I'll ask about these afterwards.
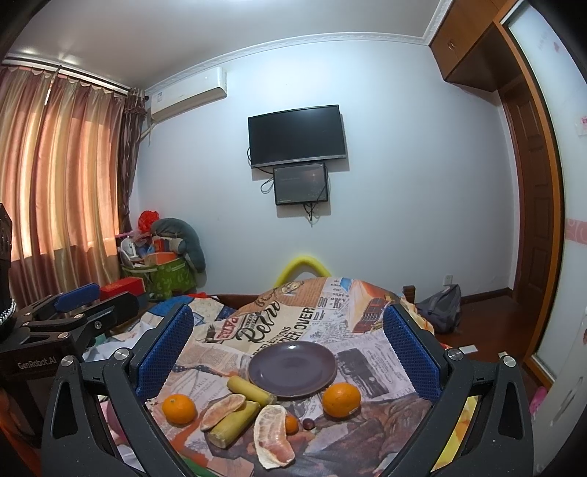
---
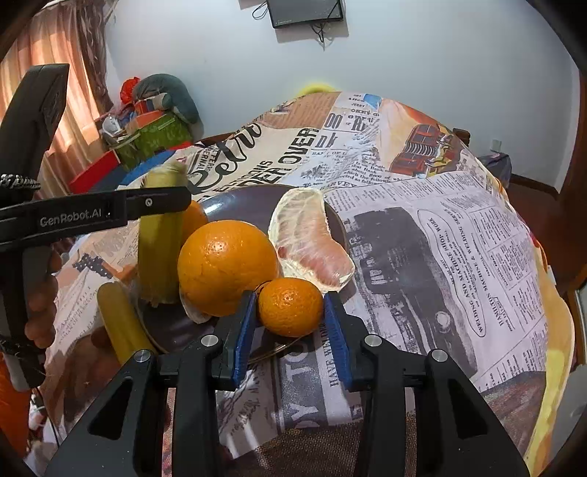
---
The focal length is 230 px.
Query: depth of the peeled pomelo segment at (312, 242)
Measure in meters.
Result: 0.16 m
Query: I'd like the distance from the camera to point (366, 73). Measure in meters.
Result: 0.96 m
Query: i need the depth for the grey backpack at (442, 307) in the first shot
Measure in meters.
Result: 1.27 m
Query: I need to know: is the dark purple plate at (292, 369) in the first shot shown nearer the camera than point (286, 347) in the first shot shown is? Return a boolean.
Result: true
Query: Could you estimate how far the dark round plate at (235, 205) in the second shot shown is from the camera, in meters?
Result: 0.24 m
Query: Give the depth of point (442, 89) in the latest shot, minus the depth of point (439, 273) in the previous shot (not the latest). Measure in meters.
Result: -0.72 m
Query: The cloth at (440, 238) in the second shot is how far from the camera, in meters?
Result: 0.17 m
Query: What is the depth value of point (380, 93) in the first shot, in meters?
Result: 1.43 m
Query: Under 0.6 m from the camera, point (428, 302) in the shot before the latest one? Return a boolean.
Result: false
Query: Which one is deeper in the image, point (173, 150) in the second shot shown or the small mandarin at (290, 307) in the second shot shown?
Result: point (173, 150) in the second shot shown
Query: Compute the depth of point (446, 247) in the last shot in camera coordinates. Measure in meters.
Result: 0.16 m
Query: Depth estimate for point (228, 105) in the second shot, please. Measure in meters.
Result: 1.32 m
